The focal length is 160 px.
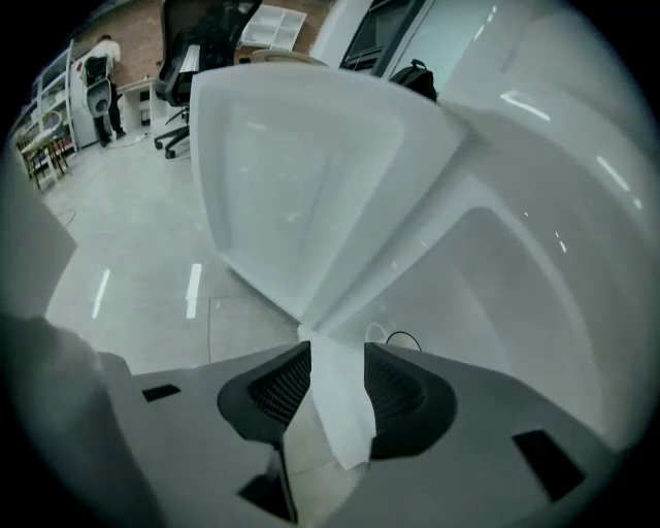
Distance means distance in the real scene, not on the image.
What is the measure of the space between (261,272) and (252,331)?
12.4cm

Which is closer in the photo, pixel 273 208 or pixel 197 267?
pixel 273 208

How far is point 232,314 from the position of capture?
28.8cm

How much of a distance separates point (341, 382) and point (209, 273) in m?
0.38

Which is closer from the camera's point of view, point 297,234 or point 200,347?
point 297,234

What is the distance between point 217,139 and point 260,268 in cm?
22.4

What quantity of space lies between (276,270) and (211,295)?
183 mm

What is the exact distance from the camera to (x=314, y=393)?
0.24 metres

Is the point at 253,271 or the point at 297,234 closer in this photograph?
the point at 297,234

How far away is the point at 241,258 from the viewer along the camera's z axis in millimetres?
294

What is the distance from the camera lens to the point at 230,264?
0.957 feet

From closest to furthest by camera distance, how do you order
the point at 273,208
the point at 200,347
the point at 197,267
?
the point at 273,208 → the point at 200,347 → the point at 197,267

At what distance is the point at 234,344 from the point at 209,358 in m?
0.06

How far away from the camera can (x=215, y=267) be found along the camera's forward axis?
33.1 cm

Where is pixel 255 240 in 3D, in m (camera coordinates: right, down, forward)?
(-0.133, -0.041, 0.244)

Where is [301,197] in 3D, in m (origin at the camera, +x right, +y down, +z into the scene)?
(-0.035, -0.074, 0.160)

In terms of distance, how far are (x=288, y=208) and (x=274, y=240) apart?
6.4 cm

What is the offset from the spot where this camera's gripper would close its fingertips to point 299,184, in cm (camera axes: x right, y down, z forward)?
(-2.9, -13.8, 4.4)

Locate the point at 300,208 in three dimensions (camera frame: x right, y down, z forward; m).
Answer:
(-0.038, -0.064, 0.169)

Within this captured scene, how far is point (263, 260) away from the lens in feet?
0.87

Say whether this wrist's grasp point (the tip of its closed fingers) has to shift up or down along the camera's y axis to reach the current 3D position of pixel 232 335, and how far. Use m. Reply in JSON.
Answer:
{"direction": "down", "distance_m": 0.088}

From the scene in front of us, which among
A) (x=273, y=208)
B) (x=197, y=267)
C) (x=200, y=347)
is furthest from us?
(x=197, y=267)

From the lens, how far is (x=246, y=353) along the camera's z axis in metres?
0.25

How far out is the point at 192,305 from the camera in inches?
10.16

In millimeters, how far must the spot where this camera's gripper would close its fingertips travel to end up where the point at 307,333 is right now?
207

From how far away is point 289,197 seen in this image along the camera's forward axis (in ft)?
0.54
